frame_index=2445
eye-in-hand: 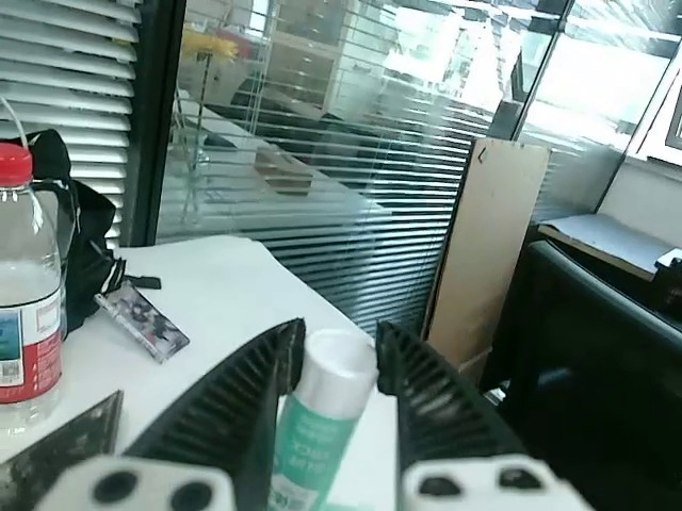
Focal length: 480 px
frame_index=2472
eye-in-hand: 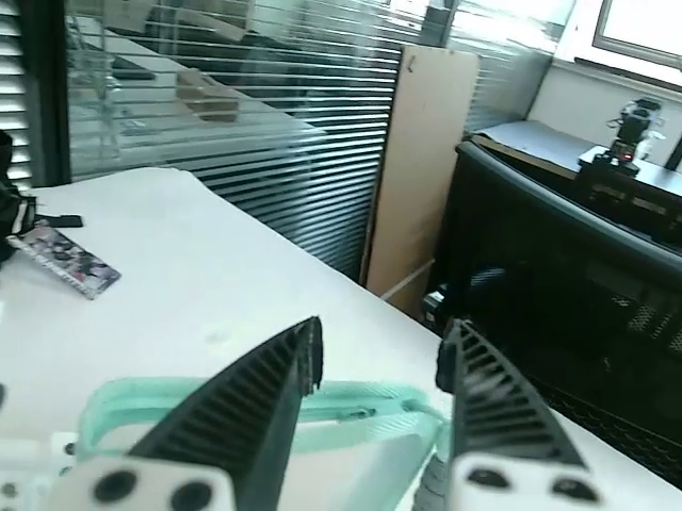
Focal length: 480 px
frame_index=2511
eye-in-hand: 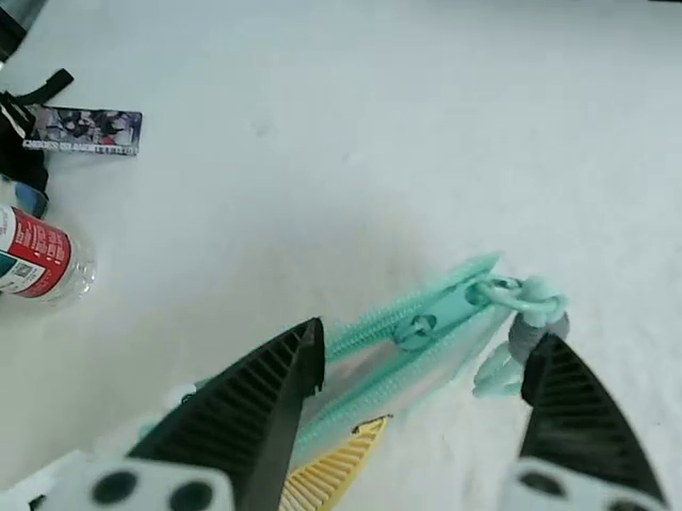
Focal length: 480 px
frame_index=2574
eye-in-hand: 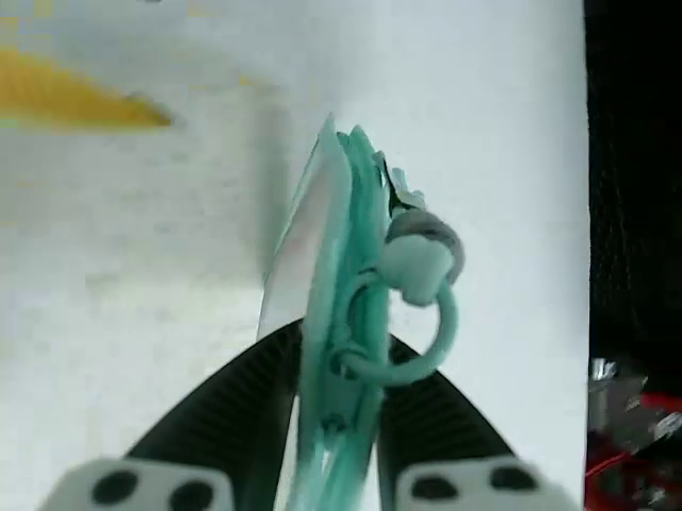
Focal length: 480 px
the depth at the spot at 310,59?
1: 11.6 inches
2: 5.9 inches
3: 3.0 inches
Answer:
1
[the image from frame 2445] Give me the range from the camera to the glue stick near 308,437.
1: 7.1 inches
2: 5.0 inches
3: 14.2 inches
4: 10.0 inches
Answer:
2
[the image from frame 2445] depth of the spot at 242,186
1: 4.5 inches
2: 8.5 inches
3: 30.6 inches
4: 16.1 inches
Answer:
3
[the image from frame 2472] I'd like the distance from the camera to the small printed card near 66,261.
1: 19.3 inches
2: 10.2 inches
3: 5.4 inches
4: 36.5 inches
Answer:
1
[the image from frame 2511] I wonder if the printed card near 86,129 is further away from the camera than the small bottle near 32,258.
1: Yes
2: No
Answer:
1
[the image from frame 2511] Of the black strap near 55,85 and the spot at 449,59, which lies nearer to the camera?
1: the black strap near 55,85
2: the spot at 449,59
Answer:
2
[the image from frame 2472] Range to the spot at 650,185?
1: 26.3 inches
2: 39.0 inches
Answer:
2
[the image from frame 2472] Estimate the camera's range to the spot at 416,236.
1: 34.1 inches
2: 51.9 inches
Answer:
2
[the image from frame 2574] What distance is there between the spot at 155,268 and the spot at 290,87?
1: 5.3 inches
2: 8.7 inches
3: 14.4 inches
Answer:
1
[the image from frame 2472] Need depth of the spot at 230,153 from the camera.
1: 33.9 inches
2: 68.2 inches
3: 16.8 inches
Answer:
1
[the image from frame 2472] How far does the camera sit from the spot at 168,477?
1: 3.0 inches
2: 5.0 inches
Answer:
1
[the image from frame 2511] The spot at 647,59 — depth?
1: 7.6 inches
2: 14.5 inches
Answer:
2
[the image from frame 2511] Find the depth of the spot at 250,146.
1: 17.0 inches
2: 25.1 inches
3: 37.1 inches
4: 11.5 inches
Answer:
1
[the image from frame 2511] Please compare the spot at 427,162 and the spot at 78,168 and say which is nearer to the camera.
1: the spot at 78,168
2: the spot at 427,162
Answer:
2
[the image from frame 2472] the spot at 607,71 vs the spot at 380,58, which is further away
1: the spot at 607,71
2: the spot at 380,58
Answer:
1
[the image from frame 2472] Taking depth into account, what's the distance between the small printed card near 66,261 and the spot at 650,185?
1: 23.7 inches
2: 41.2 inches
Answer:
2
